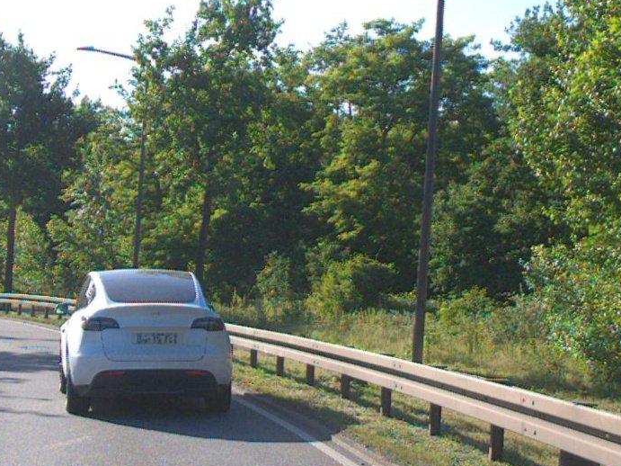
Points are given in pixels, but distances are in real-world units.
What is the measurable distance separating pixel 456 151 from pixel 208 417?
3965 cm

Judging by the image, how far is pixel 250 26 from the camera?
31509 millimetres

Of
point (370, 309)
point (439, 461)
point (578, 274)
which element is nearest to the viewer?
point (439, 461)

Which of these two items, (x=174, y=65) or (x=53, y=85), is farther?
(x=53, y=85)

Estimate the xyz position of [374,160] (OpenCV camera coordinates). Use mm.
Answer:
(2396, -2600, 55230)

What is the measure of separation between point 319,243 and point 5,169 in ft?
55.8

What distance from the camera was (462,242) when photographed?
45734 mm

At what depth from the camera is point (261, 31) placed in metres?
32.6

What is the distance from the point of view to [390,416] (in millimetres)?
15251

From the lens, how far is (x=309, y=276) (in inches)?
2204

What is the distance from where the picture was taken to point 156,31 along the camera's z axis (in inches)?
1226

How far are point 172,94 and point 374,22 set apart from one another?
2779 cm

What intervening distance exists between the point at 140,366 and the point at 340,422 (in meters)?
2.31

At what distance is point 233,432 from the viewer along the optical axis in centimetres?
1452

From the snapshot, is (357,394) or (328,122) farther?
(328,122)

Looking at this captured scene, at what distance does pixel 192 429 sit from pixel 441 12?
14.1 m

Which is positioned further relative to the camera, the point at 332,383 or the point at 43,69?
the point at 43,69

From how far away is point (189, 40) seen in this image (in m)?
31.1

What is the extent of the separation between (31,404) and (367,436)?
5690 millimetres

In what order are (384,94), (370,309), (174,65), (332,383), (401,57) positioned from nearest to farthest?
(332,383) < (174,65) < (370,309) < (384,94) < (401,57)

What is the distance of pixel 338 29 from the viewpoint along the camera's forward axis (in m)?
62.3

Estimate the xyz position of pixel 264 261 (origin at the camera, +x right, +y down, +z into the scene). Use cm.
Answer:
(-206, 123, 6504)

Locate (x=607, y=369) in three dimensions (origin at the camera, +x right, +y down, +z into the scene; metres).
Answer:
(4.36, 1.91, 21.51)
